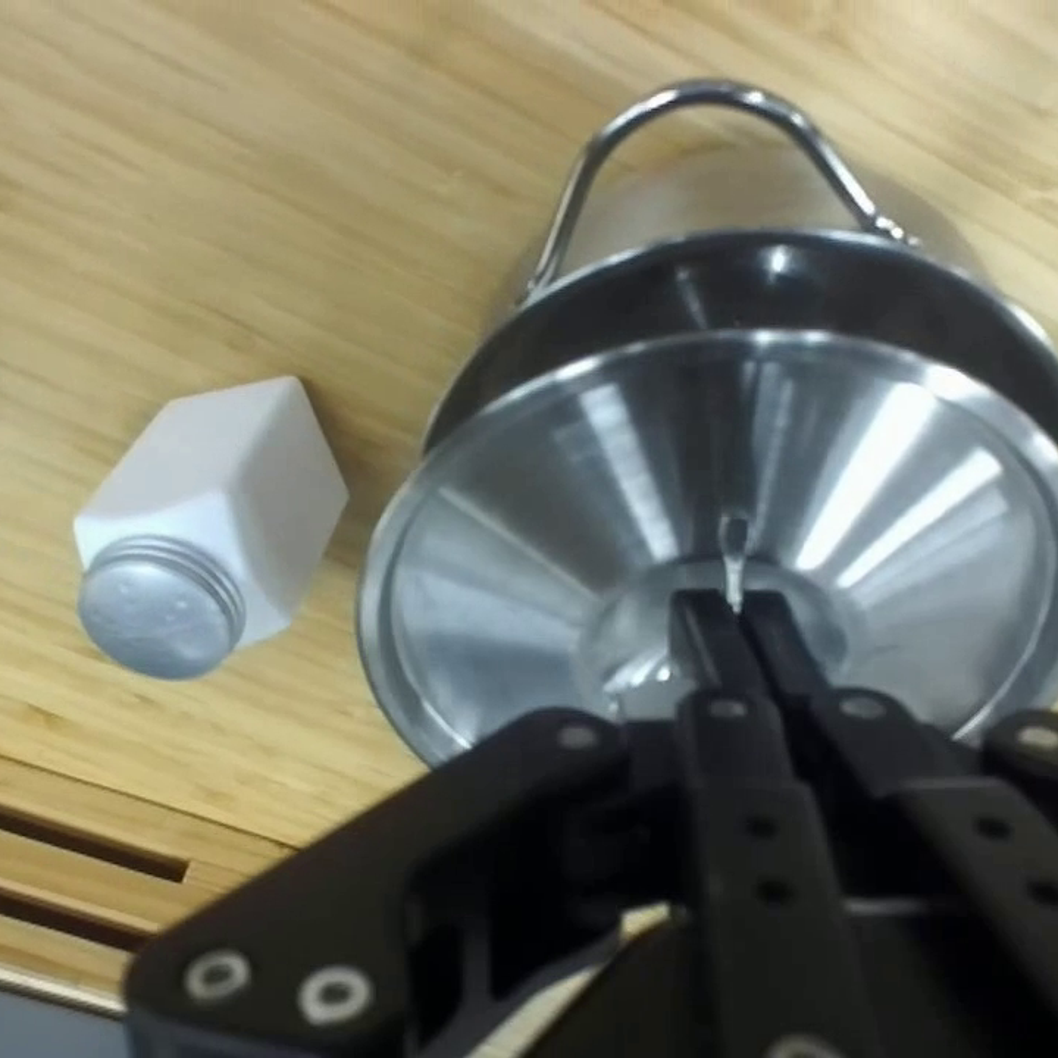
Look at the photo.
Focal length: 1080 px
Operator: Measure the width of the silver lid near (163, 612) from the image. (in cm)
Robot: About 3 centimetres
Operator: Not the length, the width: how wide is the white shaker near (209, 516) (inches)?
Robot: About 2 inches
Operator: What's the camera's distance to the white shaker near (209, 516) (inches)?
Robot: About 8 inches
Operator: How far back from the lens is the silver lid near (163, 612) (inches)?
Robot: About 8 inches
